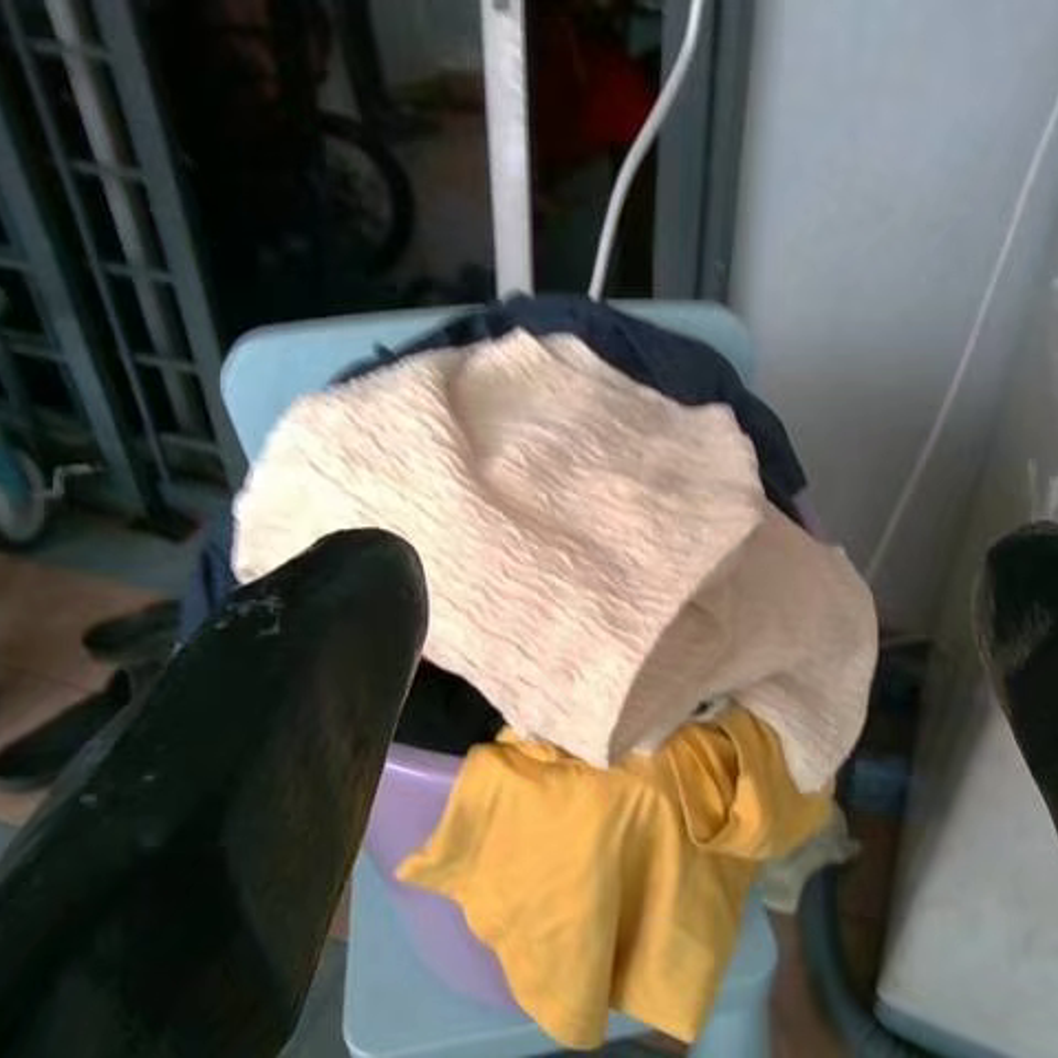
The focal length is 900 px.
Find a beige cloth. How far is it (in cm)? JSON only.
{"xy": [622, 583], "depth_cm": 32.4}
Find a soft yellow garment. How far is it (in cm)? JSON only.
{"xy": [602, 882], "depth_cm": 37.9}
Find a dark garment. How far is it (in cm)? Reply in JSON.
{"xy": [666, 362], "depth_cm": 43.8}
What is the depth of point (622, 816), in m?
0.365
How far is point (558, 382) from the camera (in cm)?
39.2
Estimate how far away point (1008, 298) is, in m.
0.936
